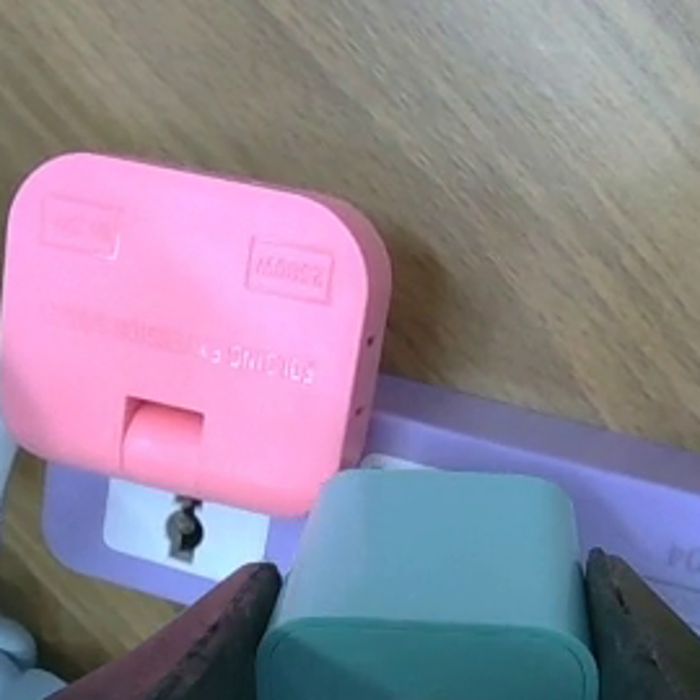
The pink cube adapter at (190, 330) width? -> 6.6 centimetres
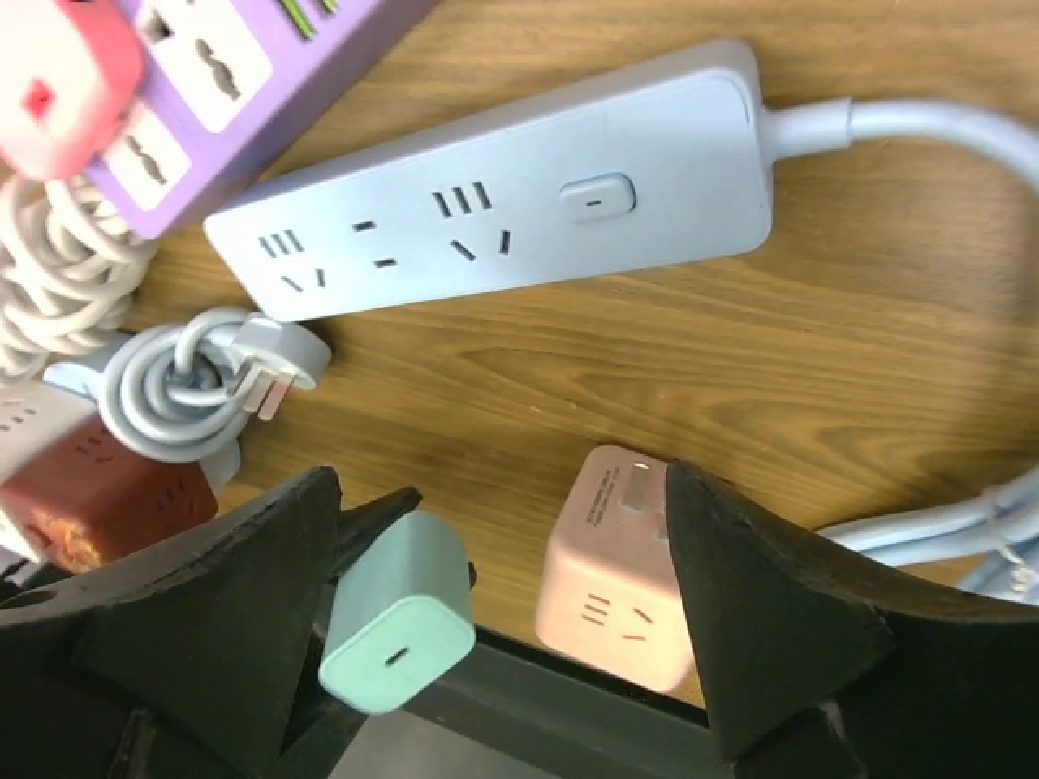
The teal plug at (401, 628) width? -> 5.4 centimetres
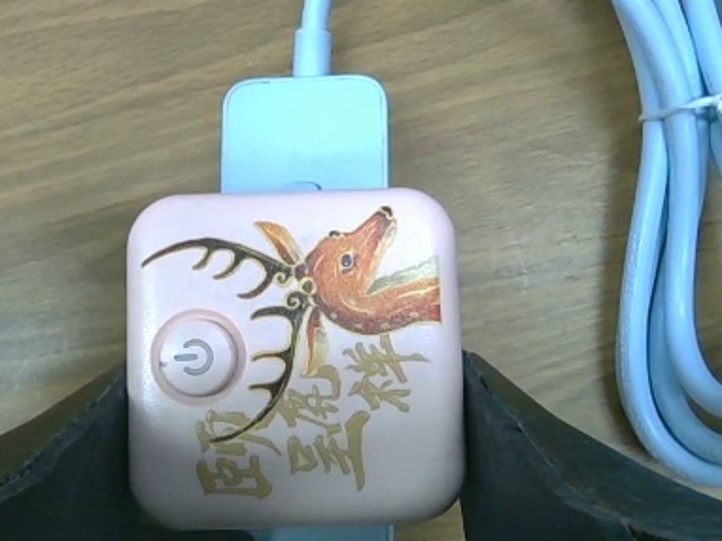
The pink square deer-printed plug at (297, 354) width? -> 5.5 centimetres
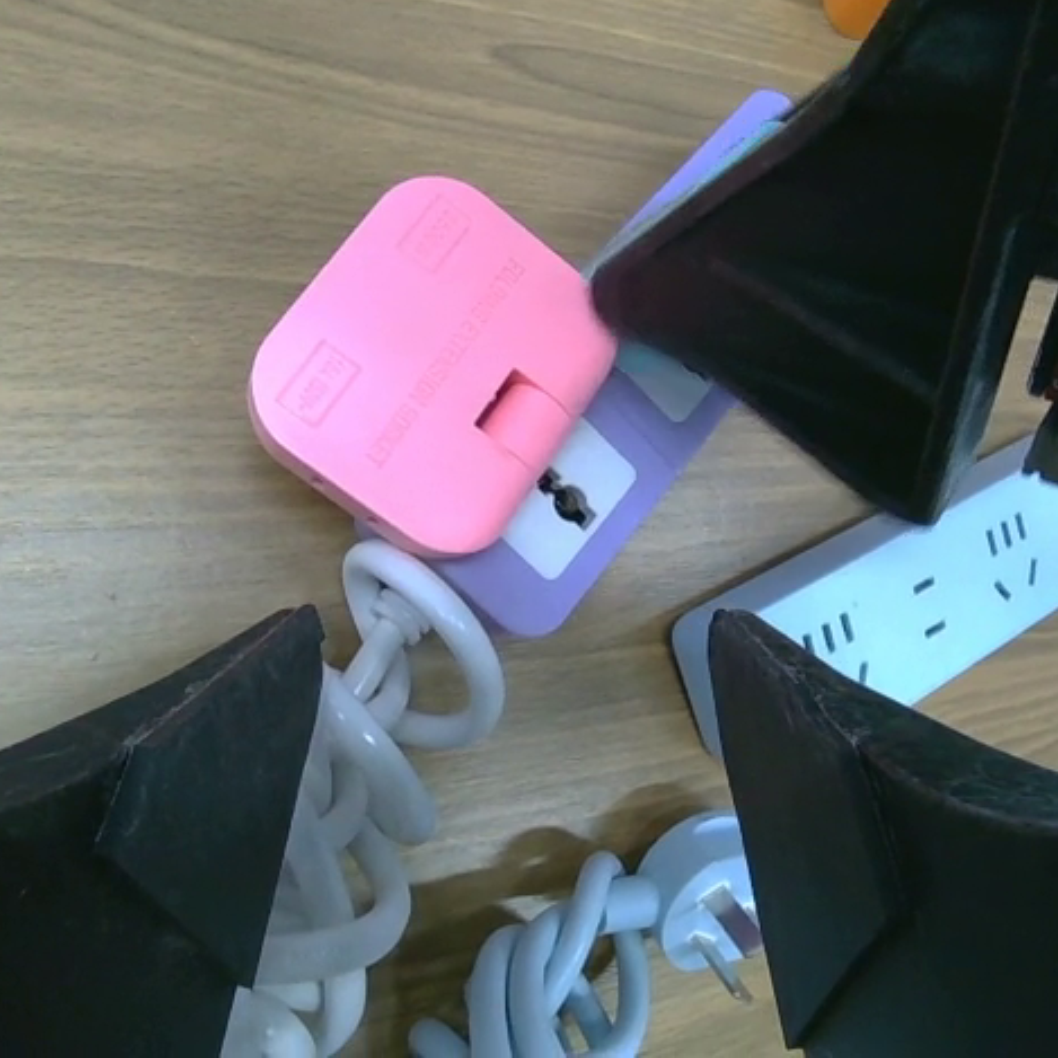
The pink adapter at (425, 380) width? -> 5.5 centimetres
